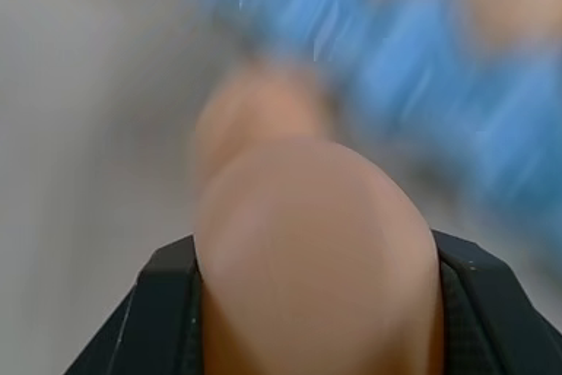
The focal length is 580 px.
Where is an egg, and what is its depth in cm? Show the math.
Position in the image: (323, 317)
Opposite edges: (203, 313), (440, 294)
Apparent size = √((440 − 203)² + (313 − 294)²) = 238 px
Real size ≈ 3.1 cm
Distance = focal length × real size / apparent size = 580 × 3.1 / 238 = 7.6 cm
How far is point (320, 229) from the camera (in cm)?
7.4
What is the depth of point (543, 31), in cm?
18.7
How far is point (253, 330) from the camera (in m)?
0.073
